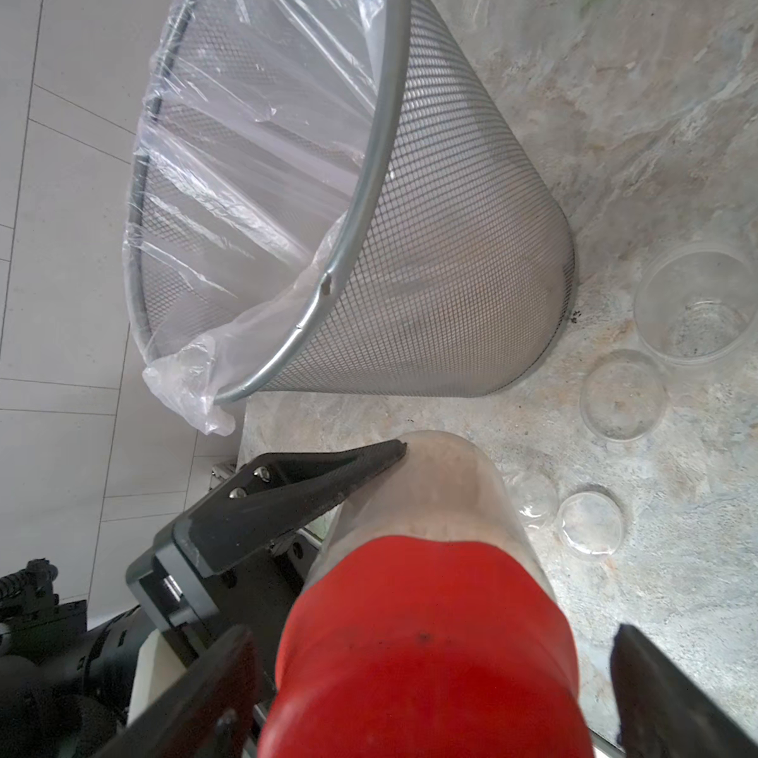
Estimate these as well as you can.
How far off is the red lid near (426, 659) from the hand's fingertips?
Around 2.4 cm to the red lid near (426, 659).

